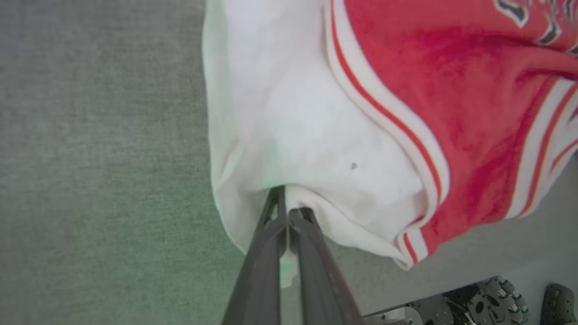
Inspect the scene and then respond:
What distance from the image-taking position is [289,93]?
97mm

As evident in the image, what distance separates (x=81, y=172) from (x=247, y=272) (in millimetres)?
82

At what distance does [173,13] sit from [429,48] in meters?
0.12

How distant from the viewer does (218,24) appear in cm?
8.8

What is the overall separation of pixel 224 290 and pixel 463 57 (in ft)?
0.60

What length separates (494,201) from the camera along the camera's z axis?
0.13 meters

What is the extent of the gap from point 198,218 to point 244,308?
58 mm

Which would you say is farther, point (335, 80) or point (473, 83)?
point (473, 83)

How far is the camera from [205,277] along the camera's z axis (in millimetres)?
107

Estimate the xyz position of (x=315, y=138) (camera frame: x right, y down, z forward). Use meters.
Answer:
(0.011, -0.015, 0.098)

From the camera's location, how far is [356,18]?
3.92 inches

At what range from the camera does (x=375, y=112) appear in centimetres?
10.7

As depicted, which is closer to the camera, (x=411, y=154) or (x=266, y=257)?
(x=266, y=257)

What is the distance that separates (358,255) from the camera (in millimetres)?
128

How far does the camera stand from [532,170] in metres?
0.14

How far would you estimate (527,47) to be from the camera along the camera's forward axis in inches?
5.13

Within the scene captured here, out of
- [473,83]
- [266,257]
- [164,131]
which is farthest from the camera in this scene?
[473,83]

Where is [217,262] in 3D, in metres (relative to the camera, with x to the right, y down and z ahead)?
(-0.035, 0.044, 0.107)

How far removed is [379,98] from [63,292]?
170 mm

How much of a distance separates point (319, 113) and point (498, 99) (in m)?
0.12

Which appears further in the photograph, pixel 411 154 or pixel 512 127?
pixel 512 127

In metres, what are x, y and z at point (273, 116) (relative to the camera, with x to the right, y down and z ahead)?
(-0.007, -0.024, 0.095)

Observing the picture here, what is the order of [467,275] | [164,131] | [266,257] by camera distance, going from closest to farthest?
[266,257] < [164,131] < [467,275]
